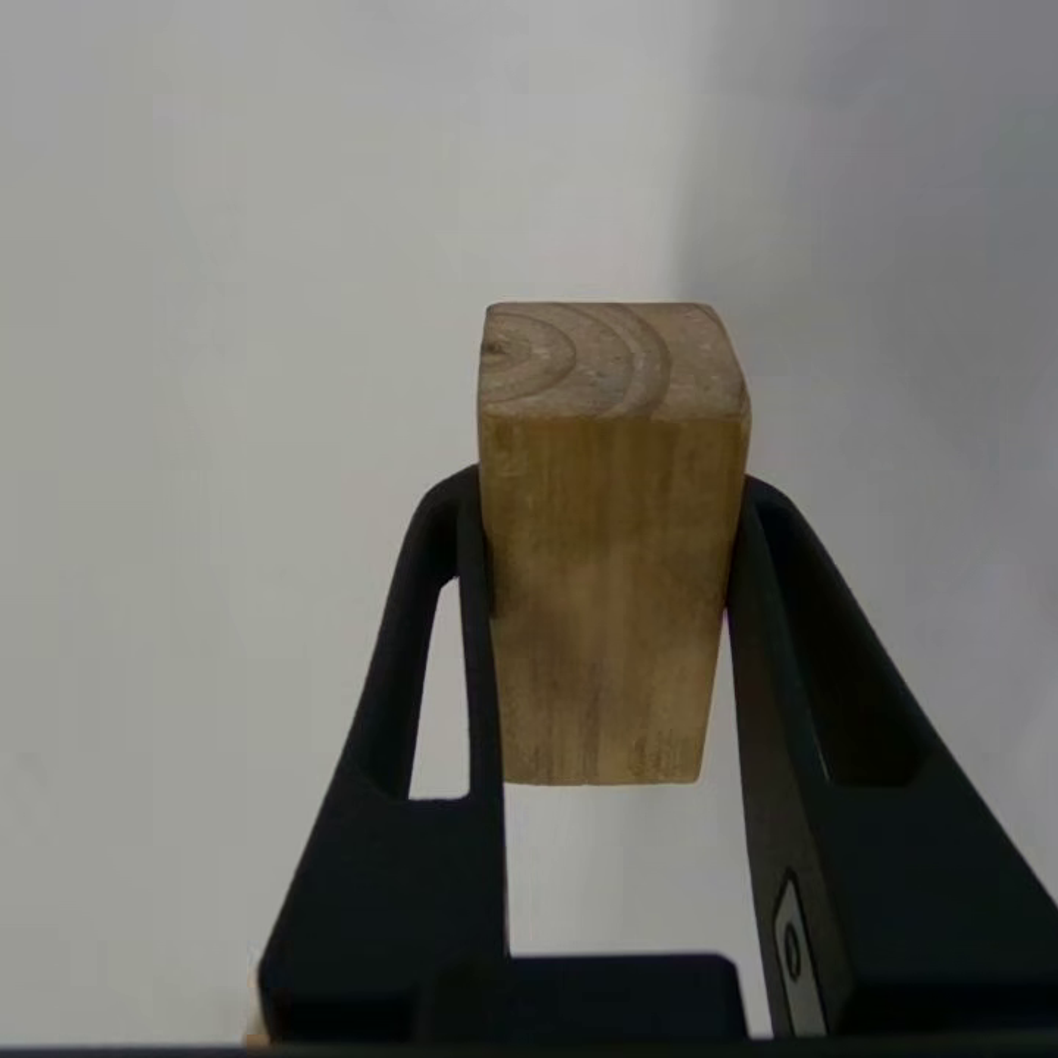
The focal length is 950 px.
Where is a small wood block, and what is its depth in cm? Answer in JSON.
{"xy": [610, 379], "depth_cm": 10.6}
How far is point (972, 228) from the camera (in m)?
0.202
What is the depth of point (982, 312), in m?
0.208
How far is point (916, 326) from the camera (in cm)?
21.3
